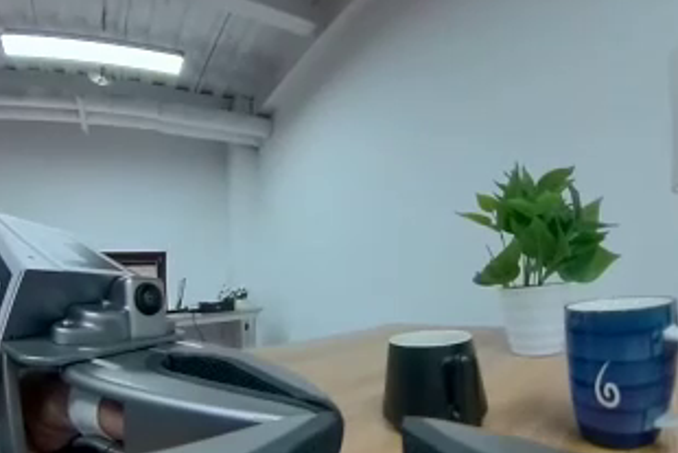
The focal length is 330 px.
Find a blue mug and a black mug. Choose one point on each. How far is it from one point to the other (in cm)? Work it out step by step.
Blue mug: at (620, 373), depth ≈ 15.9 cm
Black mug: at (429, 381), depth ≈ 23.4 cm
Difference across the image ≈ 10.4 cm
Depth difference = 23.4 - 15.9 = 7.5 cm
Total distance = sqrt(difference across the image^2 + depth difference^2) = sqrt(10.4^2 + 7.5^2) = 12.8 cm
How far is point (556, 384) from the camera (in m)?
0.301
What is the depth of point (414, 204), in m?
1.514
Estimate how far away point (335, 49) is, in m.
2.034
